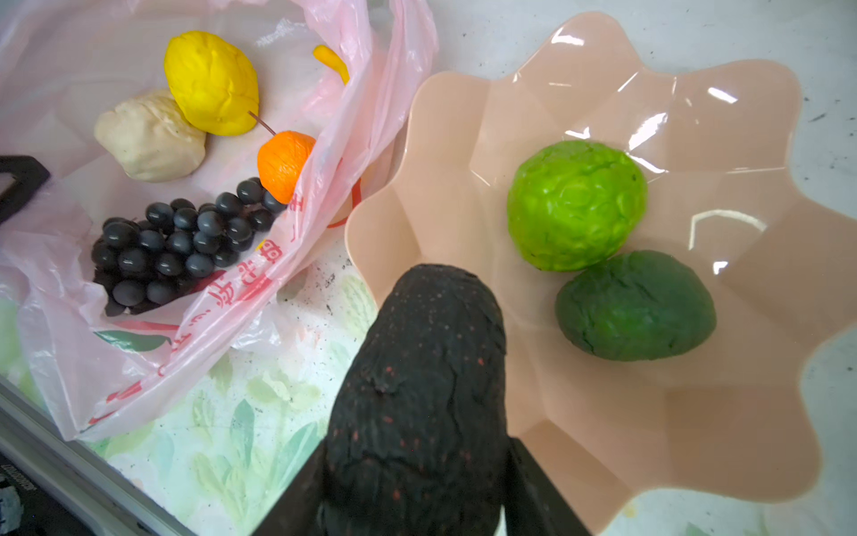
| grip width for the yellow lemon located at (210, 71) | 7 centimetres |
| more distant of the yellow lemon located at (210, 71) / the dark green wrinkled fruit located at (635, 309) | The yellow lemon |
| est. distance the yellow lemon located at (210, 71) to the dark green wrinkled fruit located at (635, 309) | 34 centimetres |
